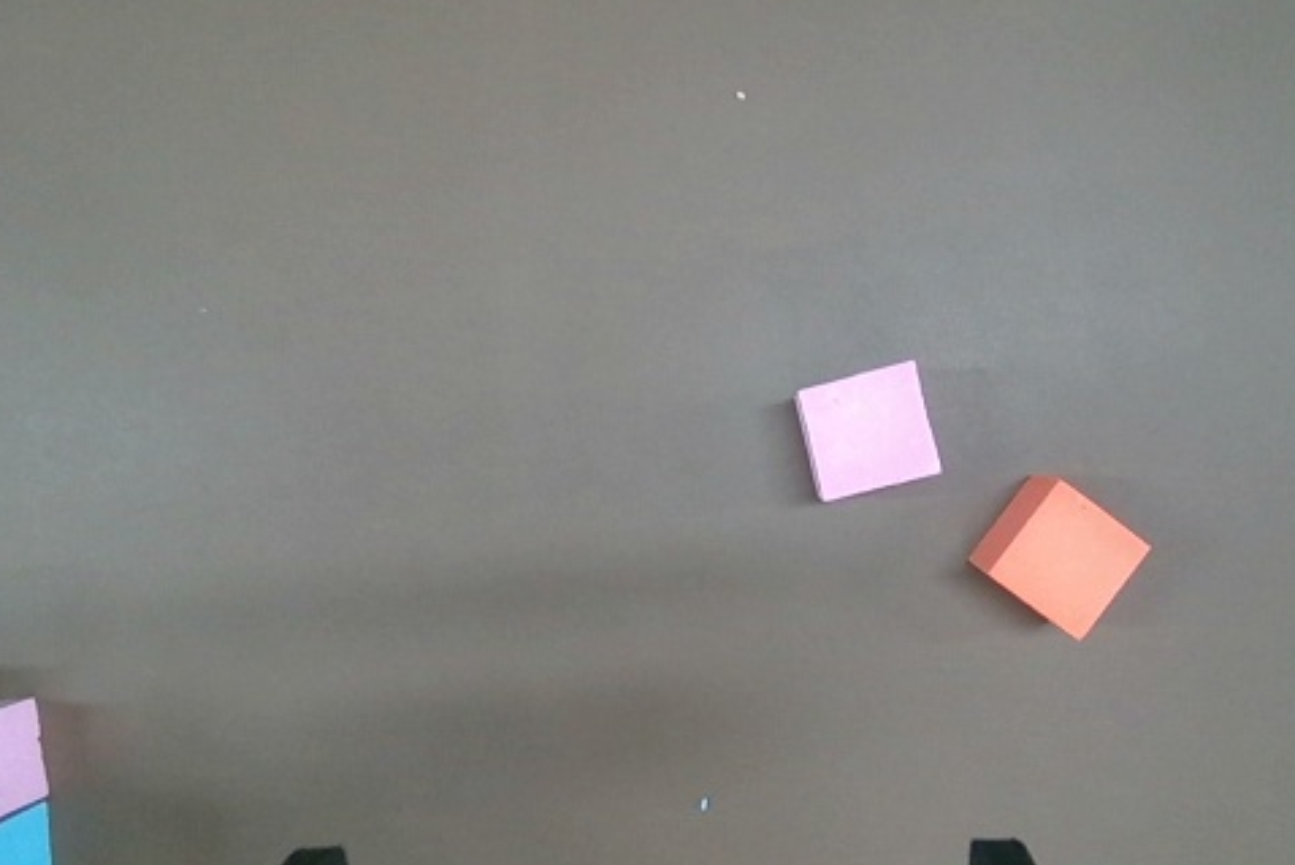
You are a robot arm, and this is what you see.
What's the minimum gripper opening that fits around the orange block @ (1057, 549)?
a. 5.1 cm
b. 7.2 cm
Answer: b
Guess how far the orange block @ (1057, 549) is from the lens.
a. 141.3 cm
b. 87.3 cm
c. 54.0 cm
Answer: c
